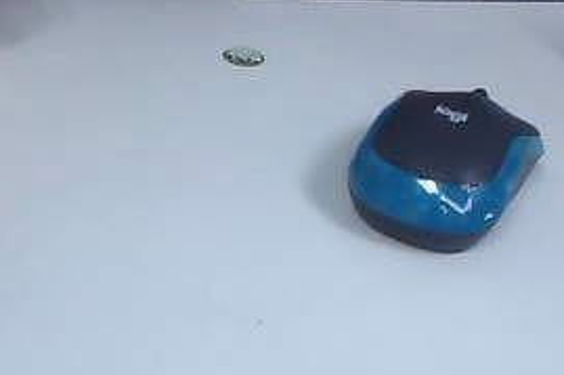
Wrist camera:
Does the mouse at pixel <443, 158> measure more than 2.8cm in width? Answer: yes
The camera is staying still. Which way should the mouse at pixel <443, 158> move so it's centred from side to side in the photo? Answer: left
